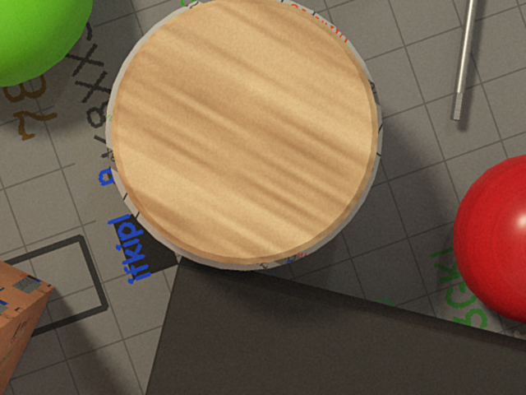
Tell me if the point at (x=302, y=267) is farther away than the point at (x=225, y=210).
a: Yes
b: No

a: Yes

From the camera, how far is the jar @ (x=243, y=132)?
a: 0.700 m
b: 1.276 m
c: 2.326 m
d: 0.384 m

d: 0.384 m

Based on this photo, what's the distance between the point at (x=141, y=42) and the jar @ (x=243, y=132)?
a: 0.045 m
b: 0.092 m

a: 0.045 m

